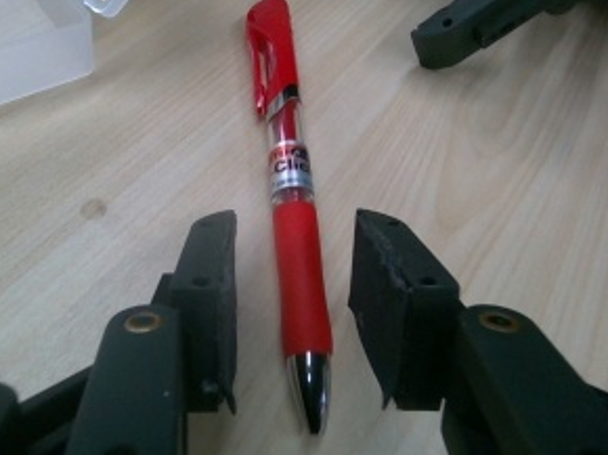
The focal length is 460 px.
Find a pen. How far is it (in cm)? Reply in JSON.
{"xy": [305, 326], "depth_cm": 10.4}
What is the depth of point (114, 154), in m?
0.13
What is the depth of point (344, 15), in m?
0.18
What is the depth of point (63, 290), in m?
0.10
